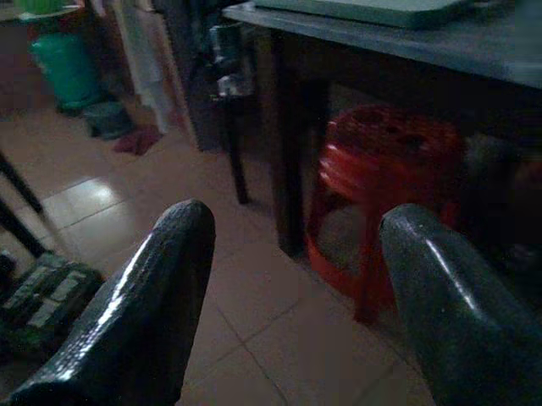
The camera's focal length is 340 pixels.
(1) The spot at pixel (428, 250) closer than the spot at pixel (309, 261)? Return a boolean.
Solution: True
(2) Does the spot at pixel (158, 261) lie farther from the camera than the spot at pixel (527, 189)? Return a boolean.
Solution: False
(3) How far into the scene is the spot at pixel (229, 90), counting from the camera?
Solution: 1.005 meters
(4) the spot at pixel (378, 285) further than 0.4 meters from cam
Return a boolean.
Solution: True
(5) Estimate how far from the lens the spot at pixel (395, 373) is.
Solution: 0.762 meters
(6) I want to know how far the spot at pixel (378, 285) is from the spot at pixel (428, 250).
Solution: 0.750 meters
